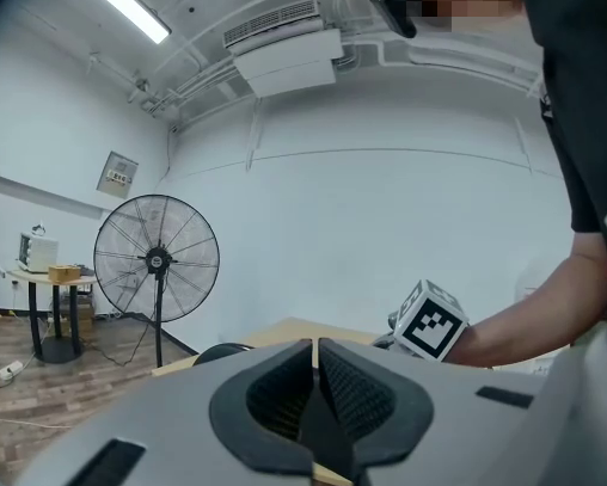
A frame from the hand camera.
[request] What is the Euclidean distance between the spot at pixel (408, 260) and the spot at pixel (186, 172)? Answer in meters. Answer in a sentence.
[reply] The Euclidean distance from the spot at pixel (408, 260) to the spot at pixel (186, 172) measures 2.91m.
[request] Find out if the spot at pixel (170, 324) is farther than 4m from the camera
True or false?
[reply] False
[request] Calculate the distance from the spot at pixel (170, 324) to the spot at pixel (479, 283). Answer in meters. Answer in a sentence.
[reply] Taking depth into account, the spot at pixel (170, 324) and the spot at pixel (479, 283) are 3.19m apart.
